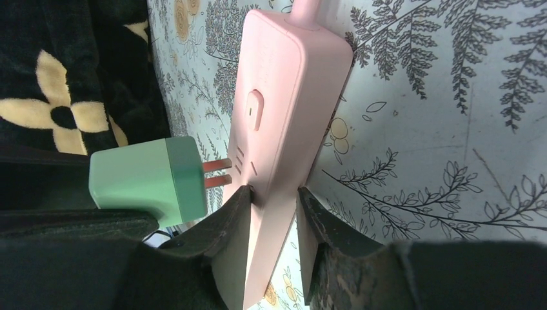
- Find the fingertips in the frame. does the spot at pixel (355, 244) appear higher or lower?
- In the frame, the spot at pixel (355, 244) appears lower than the fingertips.
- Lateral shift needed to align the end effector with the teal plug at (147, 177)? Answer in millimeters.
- Probably 53 millimeters left.
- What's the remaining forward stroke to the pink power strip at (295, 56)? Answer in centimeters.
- Approximately 0.5 centimeters.
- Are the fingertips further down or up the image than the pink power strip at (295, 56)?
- In the image, the fingertips appear further down.
